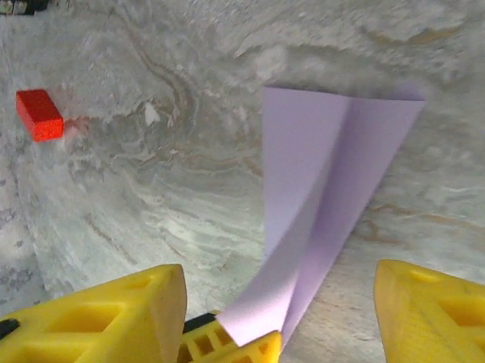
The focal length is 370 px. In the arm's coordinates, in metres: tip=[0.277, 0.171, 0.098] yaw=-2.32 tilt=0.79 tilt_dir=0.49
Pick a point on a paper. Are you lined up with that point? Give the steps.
Paper: at (330, 145)
Spot straight below the gripper: (419, 192)
Gap right in the picture ≈ -0.045 m
Gap up in the picture ≈ 0.014 m
Picture right, in the arm's axes = (cos(yaw), sin(yaw)) = (cos(-2.32), sin(-2.32)) = (-0.681, -0.732)
Picture up, in the arm's axes = (-sin(yaw), cos(yaw)) = (0.732, -0.681)
Move = gap right × picture right + gap up × picture up = -0.045 × (-0.681, -0.732) + 0.014 × (0.732, -0.681) = (0.041, 0.023) m
New position = tip + move = (0.277, 0.171) + (0.041, 0.023) = (0.318, 0.194) m
Length of the move = √(0.041² + 0.023²) = 0.047 m
Lined up (within 0.02 m)? 0.047 ≥ 0.02, so no
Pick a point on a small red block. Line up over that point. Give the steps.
Small red block: at (36, 109)
Spot straight below the gripper: (419, 192)
Gap right in the picture ≈ -0.427 m
Gap up in the picture ≈ 0.010 m
Picture right, in the arm's axes = (cos(yaw), sin(yaw)) = (cos(-2.32), sin(-2.32)) = (-0.681, -0.732)
Picture up, in the arm's axes = (-sin(yaw), cos(yaw)) = (0.732, -0.681)
Move = gap right × picture right + gap up × picture up = -0.427 × (-0.681, -0.732) + 0.010 × (0.732, -0.681) = (0.298, 0.306) m
New position = tip + move = (0.277, 0.171) + (0.298, 0.306) = (0.575, 0.477) m
Length of the move = √(0.298² + 0.306²) = 0.427 m
Lined up before moving (within 0.02 m)? 0.427 ≥ 0.02, so no
